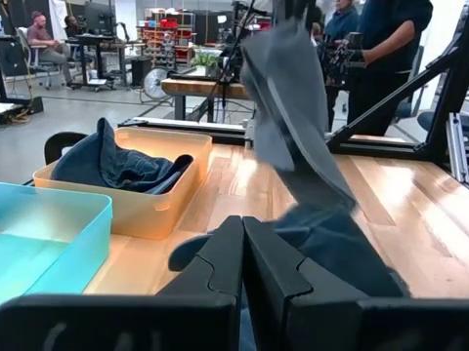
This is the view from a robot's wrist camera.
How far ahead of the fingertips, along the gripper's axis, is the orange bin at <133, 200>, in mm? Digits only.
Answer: 246
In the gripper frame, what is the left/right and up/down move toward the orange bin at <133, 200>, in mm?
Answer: left 110, down 97
